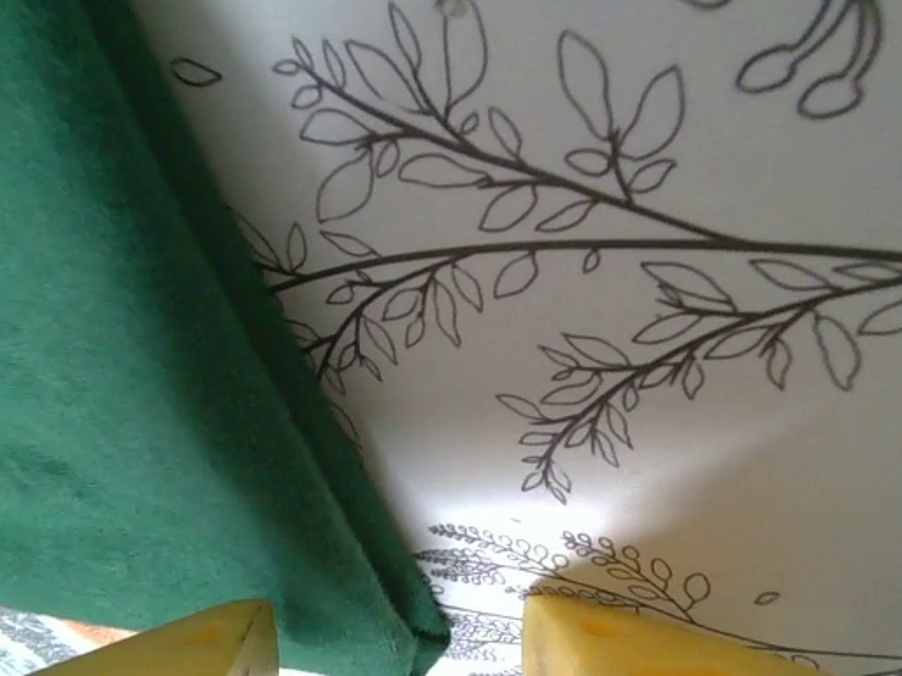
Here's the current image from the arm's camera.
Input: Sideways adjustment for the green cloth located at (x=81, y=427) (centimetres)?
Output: Left 4.6 centimeters
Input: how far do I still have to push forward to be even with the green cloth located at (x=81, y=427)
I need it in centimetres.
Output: 1.6 centimeters
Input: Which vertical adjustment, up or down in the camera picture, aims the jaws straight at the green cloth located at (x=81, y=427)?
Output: Up
